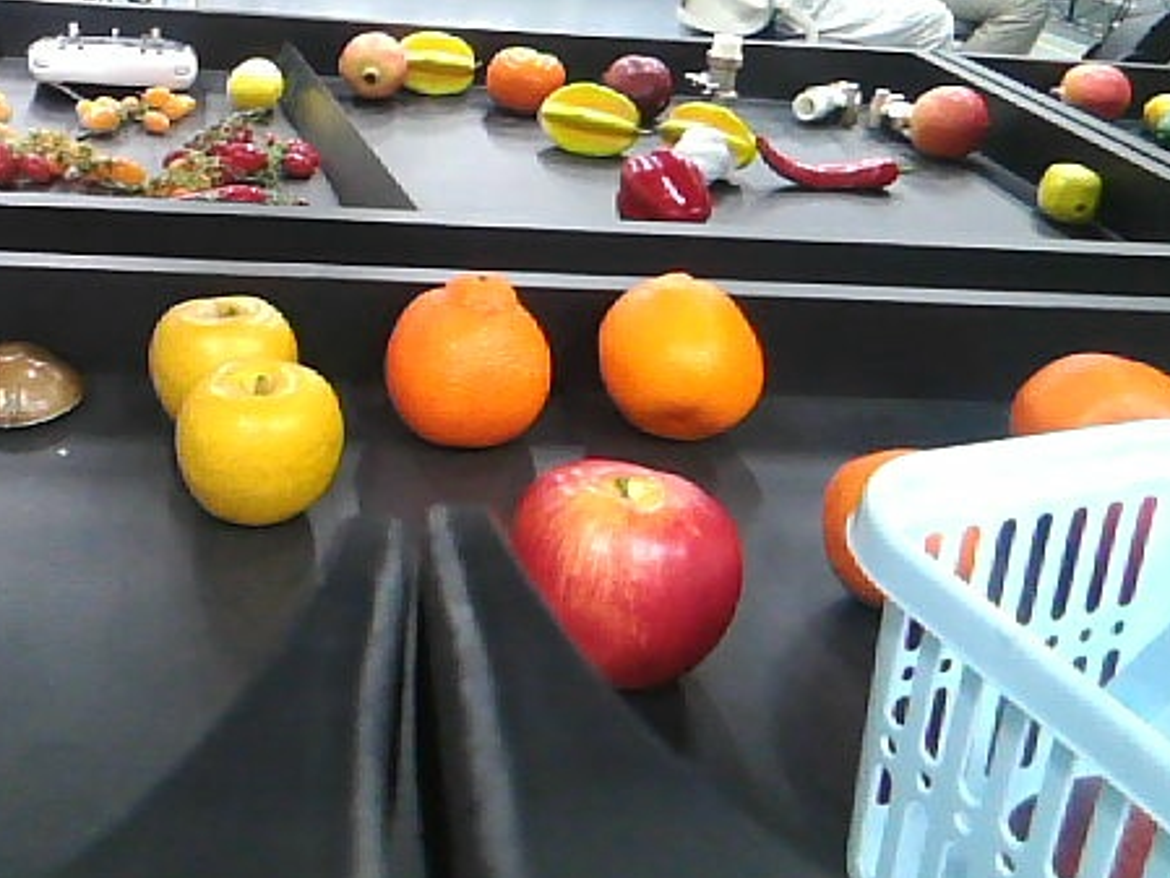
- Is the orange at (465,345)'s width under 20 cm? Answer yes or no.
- yes
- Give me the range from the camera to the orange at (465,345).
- ~70.2 cm
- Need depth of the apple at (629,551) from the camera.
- ~51.3 cm
